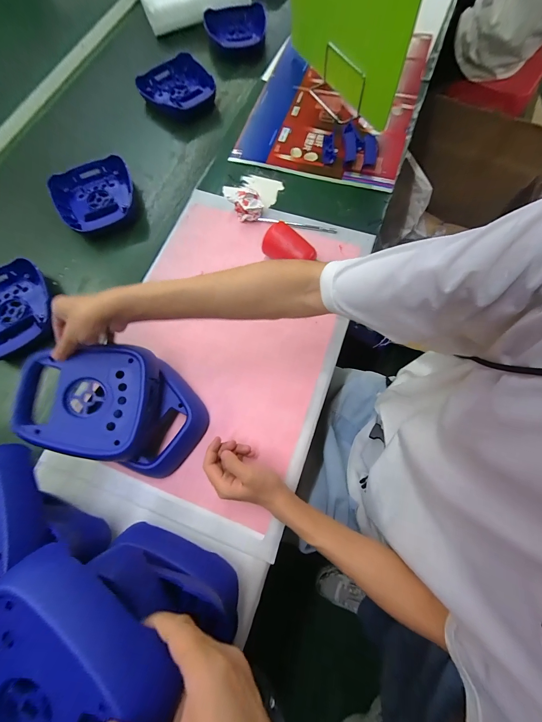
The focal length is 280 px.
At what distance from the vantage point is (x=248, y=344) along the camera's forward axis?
49.7 centimetres

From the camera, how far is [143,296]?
12.80 inches

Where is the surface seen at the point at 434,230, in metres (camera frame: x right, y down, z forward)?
(0.610, -0.489, 1.048)

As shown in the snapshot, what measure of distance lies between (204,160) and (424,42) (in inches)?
27.82

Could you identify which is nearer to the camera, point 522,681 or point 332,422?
point 522,681

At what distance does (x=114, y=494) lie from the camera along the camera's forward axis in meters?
0.438

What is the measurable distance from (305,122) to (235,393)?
2.184ft

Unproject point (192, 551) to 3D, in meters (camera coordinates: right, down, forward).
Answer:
(-0.101, 0.246, 0.361)

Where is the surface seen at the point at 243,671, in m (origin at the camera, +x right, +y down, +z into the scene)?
(-0.020, 0.229, 0.207)

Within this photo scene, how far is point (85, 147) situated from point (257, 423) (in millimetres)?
1019

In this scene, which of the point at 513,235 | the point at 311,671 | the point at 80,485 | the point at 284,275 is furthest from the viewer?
the point at 311,671

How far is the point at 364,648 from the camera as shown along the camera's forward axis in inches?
41.18

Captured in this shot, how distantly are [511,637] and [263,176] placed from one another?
30.62 inches

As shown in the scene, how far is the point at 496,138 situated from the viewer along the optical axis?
3.074ft

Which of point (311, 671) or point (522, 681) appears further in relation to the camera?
point (311, 671)

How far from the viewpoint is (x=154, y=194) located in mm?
639

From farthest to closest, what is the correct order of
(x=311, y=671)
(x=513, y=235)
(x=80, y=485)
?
(x=311, y=671) → (x=80, y=485) → (x=513, y=235)

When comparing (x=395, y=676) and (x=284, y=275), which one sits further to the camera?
(x=395, y=676)

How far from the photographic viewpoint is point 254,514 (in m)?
0.426

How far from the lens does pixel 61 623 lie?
20.2 cm

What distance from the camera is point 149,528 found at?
0.373 m

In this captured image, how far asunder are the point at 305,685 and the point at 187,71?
191.9 cm

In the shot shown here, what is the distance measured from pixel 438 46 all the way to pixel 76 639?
133.6 centimetres
